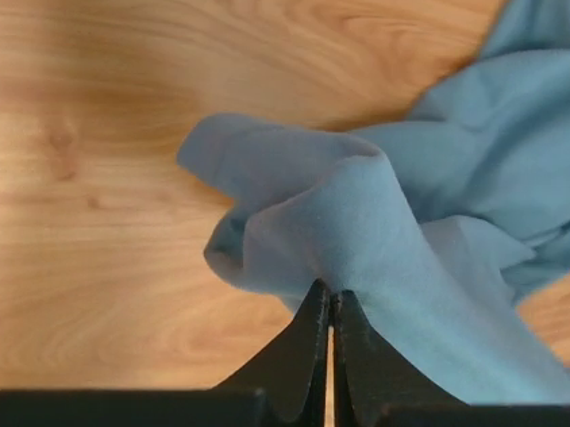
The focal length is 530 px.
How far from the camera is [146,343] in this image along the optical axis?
0.333m

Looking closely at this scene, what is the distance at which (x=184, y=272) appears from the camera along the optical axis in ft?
1.071

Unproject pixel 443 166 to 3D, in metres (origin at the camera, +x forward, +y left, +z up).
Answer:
(0.361, -0.111, 0.033)

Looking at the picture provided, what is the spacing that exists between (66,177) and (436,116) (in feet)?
0.767

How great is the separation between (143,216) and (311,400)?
24.8cm

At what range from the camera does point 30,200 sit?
0.276 meters

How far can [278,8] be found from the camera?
294mm

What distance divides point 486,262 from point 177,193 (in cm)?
23.5

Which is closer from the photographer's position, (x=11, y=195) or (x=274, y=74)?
(x=11, y=195)

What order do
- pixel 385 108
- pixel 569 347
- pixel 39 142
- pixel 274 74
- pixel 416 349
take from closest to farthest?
1. pixel 416 349
2. pixel 39 142
3. pixel 274 74
4. pixel 385 108
5. pixel 569 347

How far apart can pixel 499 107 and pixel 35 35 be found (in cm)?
29.1

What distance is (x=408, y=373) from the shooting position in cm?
8.1

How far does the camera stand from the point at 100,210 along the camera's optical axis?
292mm

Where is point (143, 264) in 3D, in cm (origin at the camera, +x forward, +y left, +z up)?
(31.3, 8.1, -2.9)

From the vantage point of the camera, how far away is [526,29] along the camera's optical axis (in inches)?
14.43

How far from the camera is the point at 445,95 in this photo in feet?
1.163

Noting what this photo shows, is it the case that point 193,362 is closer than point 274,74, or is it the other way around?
point 274,74

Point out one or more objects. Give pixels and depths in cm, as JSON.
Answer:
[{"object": "grey-blue shirt", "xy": [542, 138], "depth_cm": 36.8}]
